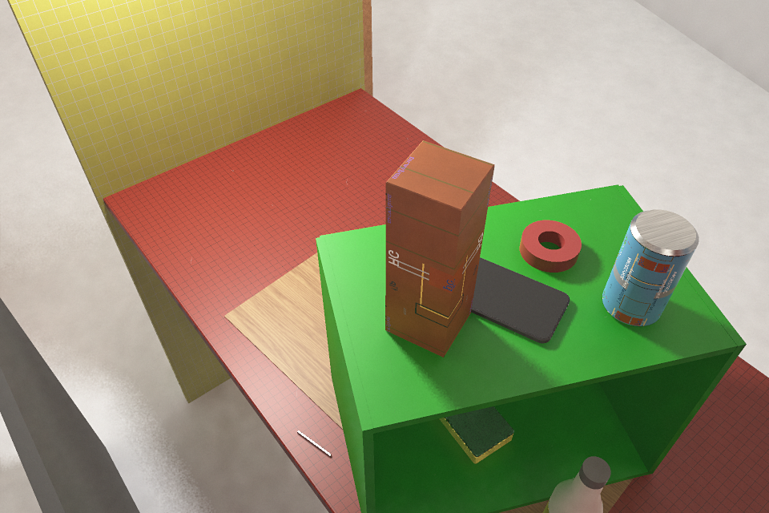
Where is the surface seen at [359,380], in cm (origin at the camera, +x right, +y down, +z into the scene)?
(-2.6, 12.8, 64.9)

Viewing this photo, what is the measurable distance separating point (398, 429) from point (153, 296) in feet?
2.935

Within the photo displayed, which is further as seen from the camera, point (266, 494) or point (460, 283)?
point (266, 494)

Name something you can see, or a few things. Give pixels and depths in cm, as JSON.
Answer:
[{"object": "box", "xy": [433, 244], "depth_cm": 55.7}]

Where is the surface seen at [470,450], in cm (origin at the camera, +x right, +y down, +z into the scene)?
(12.4, 27.9, 90.5)

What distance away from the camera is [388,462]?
918mm

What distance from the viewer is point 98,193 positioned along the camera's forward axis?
1322 millimetres

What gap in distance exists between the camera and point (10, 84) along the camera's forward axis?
318.9cm

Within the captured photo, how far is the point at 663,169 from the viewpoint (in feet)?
8.936

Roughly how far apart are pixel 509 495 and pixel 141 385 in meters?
1.455

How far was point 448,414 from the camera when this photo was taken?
0.630 metres

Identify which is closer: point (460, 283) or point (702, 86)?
point (460, 283)

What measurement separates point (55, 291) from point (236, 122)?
49.18 inches

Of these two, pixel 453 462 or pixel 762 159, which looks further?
pixel 762 159

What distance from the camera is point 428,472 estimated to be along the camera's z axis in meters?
0.908

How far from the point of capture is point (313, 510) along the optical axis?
1.718 m

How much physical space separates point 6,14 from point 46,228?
2025 mm

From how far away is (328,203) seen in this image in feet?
4.344
